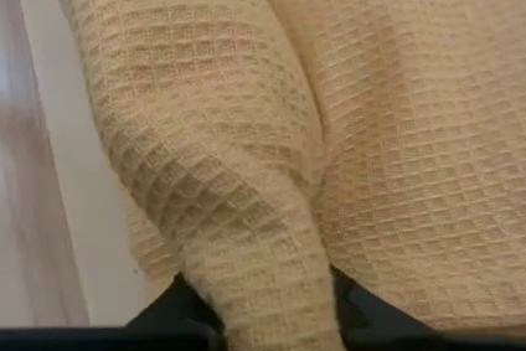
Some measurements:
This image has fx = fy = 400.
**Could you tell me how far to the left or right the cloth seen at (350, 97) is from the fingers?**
For the cloth seen at (350, 97): 3 cm right.

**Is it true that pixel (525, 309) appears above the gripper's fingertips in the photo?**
No.

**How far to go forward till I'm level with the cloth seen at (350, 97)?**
Looks like 2 cm.

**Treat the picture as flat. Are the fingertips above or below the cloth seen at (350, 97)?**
The fingertips appear below the cloth seen at (350, 97) in the picture.

